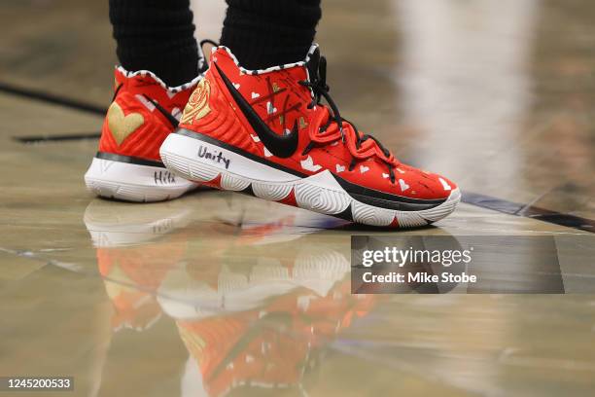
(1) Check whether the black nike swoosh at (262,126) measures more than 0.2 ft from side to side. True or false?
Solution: False.
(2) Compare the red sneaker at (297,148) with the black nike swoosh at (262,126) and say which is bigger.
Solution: red sneaker
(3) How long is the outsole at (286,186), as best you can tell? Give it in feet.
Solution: 1.0
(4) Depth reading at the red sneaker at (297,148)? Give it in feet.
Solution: 4.4
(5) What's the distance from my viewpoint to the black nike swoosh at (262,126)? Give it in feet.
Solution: 4.4
